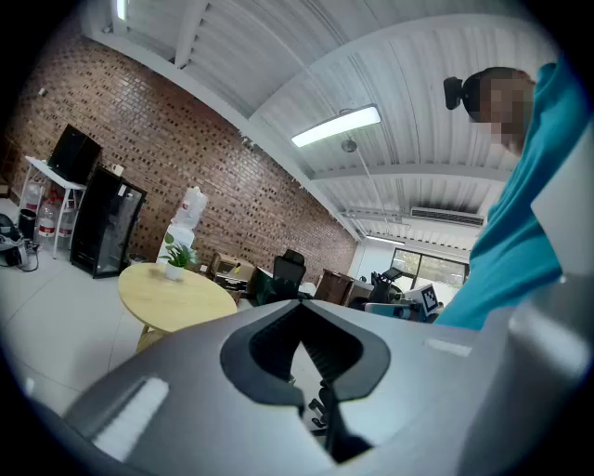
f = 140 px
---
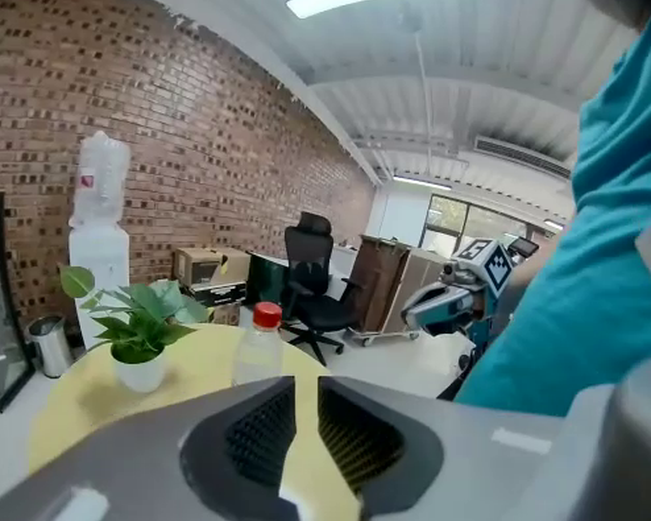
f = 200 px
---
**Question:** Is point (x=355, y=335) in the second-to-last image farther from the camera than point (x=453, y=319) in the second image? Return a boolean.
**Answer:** False

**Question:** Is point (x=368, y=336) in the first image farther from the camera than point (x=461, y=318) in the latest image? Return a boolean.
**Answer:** False

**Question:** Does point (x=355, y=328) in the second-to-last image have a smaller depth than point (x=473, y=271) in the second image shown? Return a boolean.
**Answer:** True

